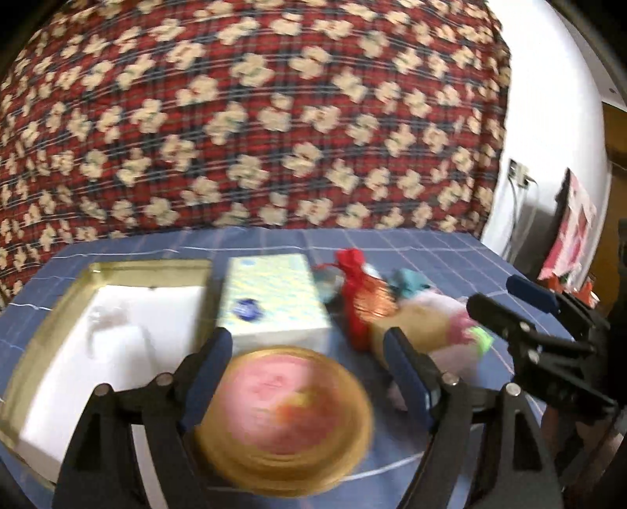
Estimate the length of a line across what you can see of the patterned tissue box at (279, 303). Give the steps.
True span ≈ 9.2 cm
Opposite edges: (220, 304), (321, 303)
Span in the image = √((321 - 220)² + (304 - 303)²) = 101 px
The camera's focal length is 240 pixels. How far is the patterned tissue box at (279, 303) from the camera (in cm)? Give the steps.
Depth = focal length · true span / span in the image = 240 · 9.2 / 101 = 21.9 cm
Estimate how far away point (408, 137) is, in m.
0.459
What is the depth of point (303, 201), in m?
0.496
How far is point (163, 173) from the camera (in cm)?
37.5
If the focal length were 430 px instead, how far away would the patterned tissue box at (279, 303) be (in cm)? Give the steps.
Depth = focal length · true span / span in the image = 430 · 9.2 / 101 = 39.2 cm
